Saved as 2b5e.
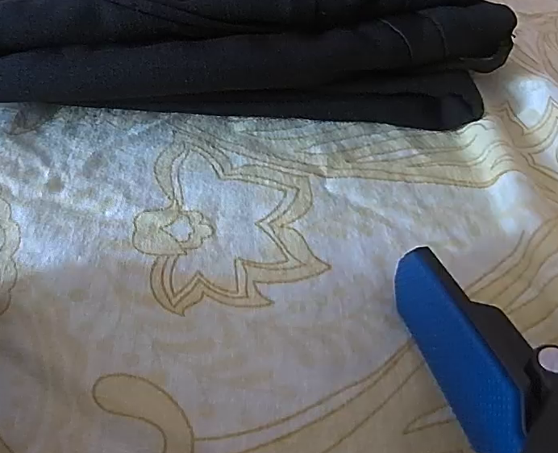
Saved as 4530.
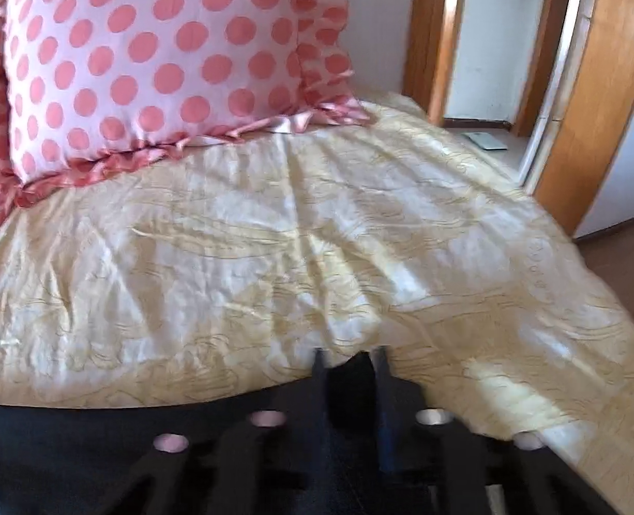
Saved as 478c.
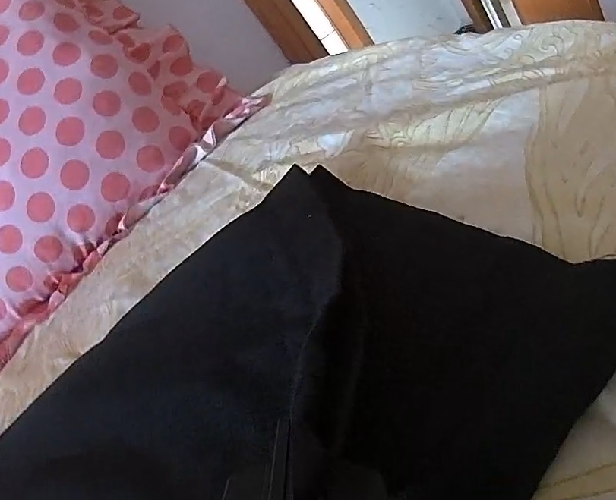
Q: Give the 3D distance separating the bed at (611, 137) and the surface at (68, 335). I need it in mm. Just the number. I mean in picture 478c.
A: 347
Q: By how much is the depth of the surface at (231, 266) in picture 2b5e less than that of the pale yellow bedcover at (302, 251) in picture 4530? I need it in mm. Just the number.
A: 59
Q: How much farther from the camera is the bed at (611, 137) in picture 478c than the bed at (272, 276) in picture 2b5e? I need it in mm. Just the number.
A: 29
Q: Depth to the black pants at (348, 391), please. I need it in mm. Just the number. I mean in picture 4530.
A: 110
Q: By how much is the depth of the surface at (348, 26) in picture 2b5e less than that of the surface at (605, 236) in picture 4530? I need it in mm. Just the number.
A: 1123
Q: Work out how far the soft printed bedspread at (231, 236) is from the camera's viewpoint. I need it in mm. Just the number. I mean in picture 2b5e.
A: 119
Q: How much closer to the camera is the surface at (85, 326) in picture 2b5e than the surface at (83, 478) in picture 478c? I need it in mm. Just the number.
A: 46
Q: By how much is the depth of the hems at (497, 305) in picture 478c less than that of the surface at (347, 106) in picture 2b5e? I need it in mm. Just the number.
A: 28
